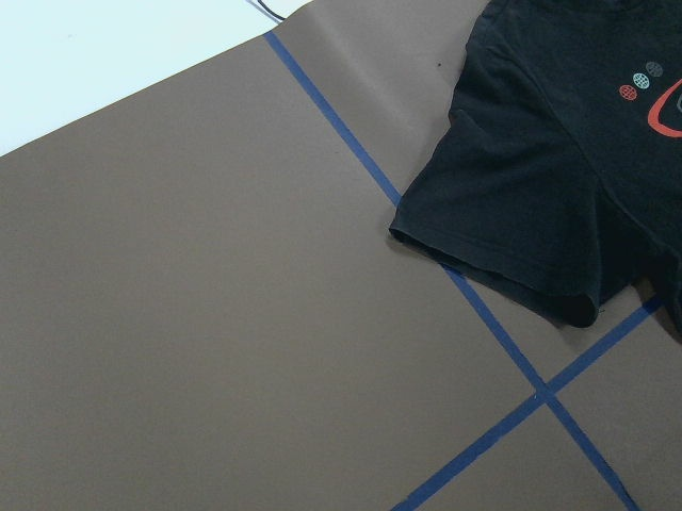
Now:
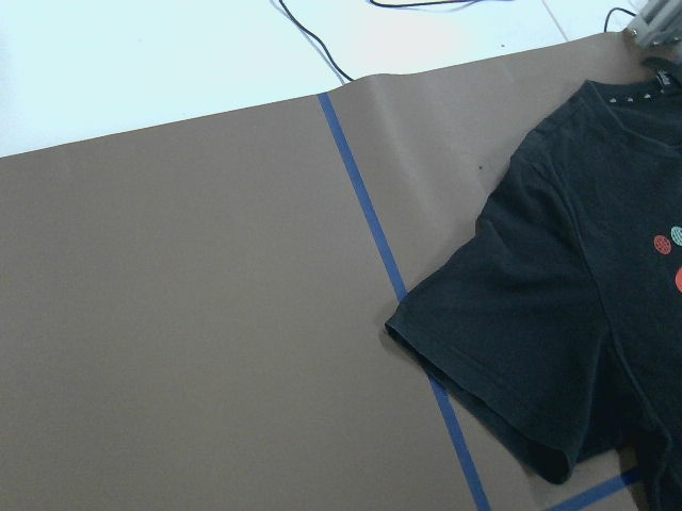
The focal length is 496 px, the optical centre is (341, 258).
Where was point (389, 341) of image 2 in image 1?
[396, 243]
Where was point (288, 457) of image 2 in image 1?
[332, 370]
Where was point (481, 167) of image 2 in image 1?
[439, 64]
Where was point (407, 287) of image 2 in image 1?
[400, 191]
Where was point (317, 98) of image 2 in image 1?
[263, 38]
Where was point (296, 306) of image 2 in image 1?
[300, 234]
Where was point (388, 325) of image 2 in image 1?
[392, 228]
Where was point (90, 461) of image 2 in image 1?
[148, 422]
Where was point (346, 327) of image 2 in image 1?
[353, 241]
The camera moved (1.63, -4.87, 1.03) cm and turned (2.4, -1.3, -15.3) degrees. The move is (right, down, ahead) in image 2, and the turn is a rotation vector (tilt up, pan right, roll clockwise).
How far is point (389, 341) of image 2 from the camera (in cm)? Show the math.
Match in image 1: (396, 243)
Lens distortion: small
Corrected for the turn = (396, 243) rotated by (-2.4, 1.3, 15.3) degrees = (407, 280)
Parallax in y = 280 - 341 = -61 px
Pixels from centre = 280 - 258 = 22 px
Depth = (focal length * move down - pixels from centre * move ahead) / parallax = (496 * (-4.87) - 22 * 1.03) / (-61) = (-2415.52 - 22.66) / (-61) = -2438.18 / (-61) = 40.0 cm
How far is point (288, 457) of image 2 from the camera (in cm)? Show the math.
Match in image 1: (332, 370)
Lens distortion: small
Corrected for the turn = (332, 370) rotated by (-2.4, 1.3, 15.3) degrees = (311, 387)
Parallax in y = 387 - 457 = -70 px
Pixels from centre = 387 - 258 = 129 px
Depth = (focal length * move down - pixels from centre * move ahead) / parallax = (496 * (-4.87) - 129 * 1.03) / (-70) = (-2415.52 - 132.87) / (-70) = -2548.39 / (-70) = 36.4 cm
